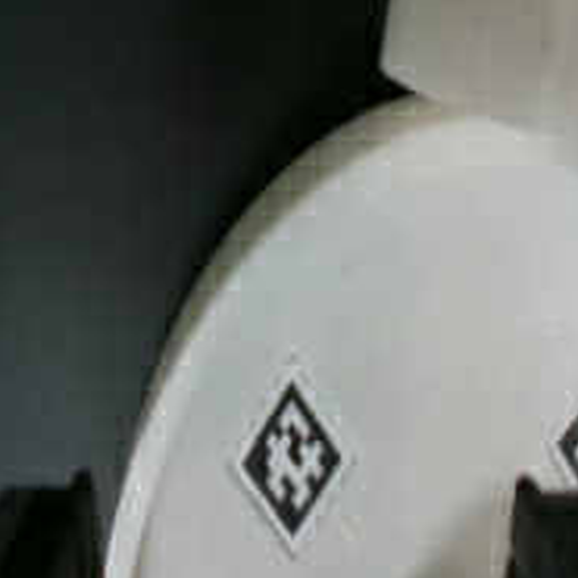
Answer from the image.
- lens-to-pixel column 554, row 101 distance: 8 centimeters
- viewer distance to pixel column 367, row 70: 12 centimeters
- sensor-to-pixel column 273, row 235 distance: 10 centimeters
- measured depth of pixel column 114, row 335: 13 centimeters
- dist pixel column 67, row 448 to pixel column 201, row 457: 4 centimeters
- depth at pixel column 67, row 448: 14 centimeters
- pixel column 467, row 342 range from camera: 13 centimeters
